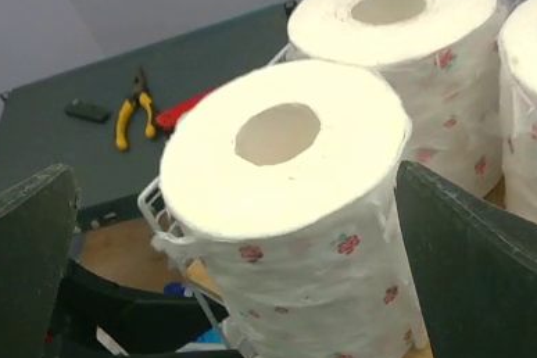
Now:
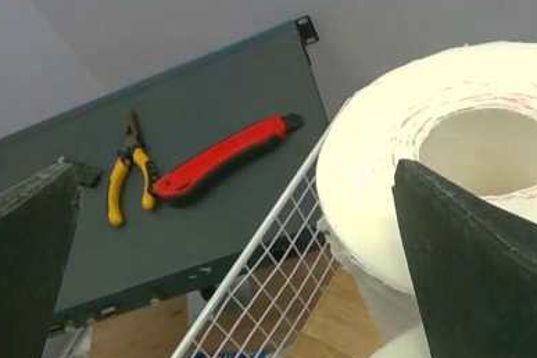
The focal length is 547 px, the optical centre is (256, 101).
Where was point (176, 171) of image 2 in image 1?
[174, 109]
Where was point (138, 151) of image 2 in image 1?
[143, 95]
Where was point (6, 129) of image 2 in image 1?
[22, 82]
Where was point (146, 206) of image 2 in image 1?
[148, 134]
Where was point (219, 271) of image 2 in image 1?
hidden
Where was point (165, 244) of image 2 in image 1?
hidden
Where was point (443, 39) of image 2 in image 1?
hidden
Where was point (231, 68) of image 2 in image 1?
[227, 37]
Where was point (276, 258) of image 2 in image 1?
hidden
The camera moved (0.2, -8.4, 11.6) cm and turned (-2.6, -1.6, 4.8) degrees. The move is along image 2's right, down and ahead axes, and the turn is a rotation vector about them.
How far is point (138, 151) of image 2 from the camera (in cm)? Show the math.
Same point in image 1: (143, 95)
Lens distortion: small
Without the rotation = (143, 95) rotated by (2.6, 1.6, -4.8) degrees = (158, 79)
Parallax in y = 79 - 151 = -72 px
Pixels from centre = 79 - 101 = -22 px
Depth = (focal length · move down - pixels from centre · move ahead) / parallax = (547 · (-8.4) - (-22) · 11.6) / (-72) = (-4594.8 - (-255.2)) / (-72) = -4339.6 / (-72) = 60.3 cm
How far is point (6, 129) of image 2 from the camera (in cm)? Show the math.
Same point in image 1: (22, 82)
Lens distortion: small
Without the rotation = (22, 82) rotated by (2.6, 1.6, -4.8) degrees = (38, 76)
Parallax in y = 76 - 129 = -53 px
Pixels from centre = 76 - 101 = -25 px
Depth = (focal length · move down - pixels from centre · move ahead) / parallax = (547 · (-8.4) - (-25) · 11.6) / (-53) = (-4594.8 - (-290)) / (-53) = -4304.8 / (-53) = 81.2 cm
